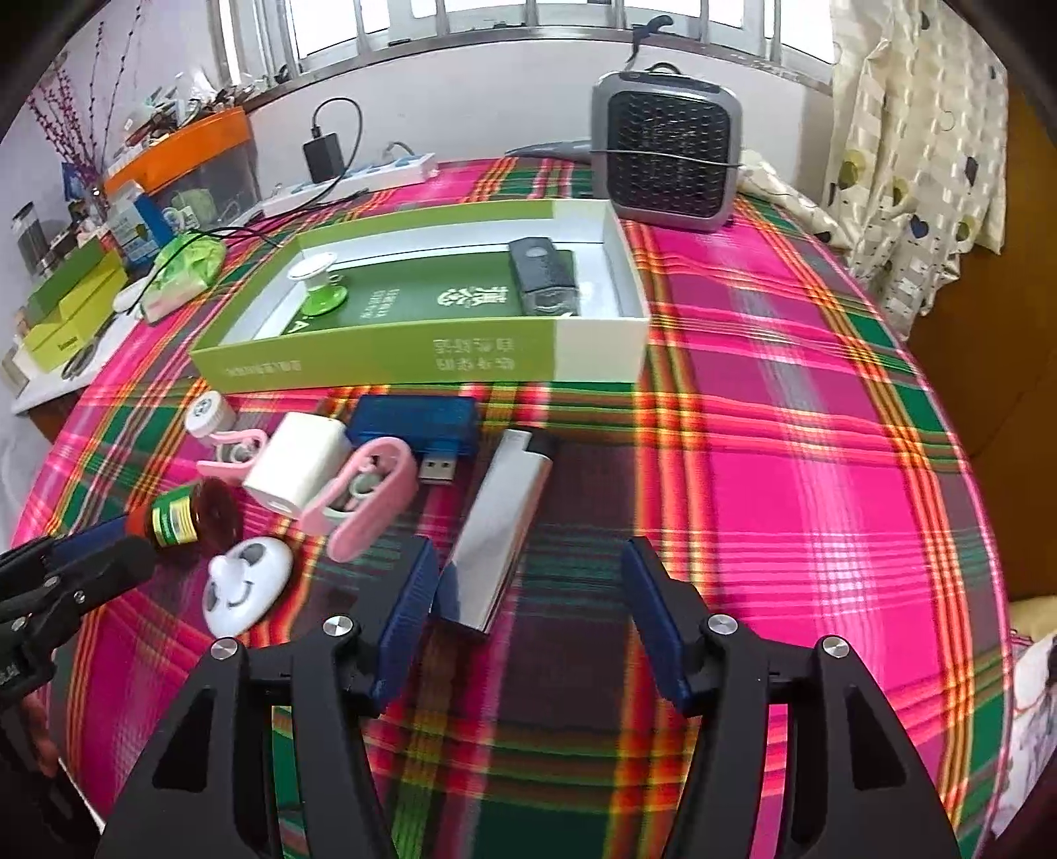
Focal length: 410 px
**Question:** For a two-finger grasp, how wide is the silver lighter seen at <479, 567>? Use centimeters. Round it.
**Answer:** approx. 2cm

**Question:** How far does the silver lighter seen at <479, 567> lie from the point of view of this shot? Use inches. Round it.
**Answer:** approx. 5in

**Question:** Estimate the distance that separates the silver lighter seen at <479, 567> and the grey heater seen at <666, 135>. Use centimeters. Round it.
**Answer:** approx. 30cm

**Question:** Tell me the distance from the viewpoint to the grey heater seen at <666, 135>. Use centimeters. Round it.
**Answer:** approx. 22cm

